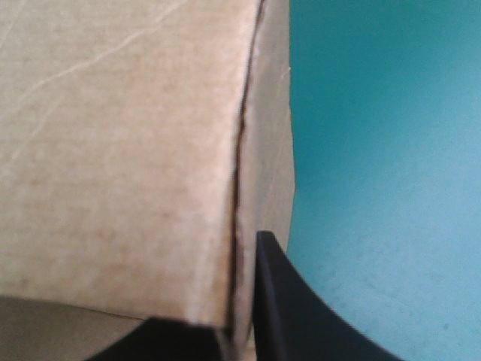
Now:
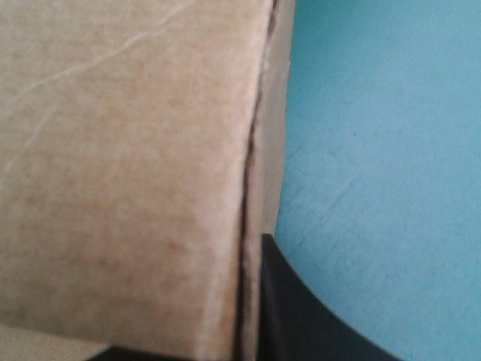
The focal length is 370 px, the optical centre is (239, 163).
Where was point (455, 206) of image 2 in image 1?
out of view
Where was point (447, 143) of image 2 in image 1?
out of view
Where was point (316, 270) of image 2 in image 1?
out of view
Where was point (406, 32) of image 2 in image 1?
out of view
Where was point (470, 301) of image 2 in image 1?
out of view
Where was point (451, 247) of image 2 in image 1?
out of view
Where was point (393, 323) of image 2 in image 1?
out of view
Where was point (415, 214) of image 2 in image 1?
out of view
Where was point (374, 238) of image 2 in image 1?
out of view
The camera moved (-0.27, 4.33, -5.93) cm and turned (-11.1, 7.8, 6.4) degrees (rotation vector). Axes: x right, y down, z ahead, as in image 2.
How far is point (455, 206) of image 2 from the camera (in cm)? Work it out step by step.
Match in image 1: out of view, so can't triangulate
Depth by eye ~ 25.7 cm
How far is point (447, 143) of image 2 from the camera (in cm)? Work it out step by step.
Match in image 1: out of view, so can't triangulate
Depth by eye ~ 26.6 cm
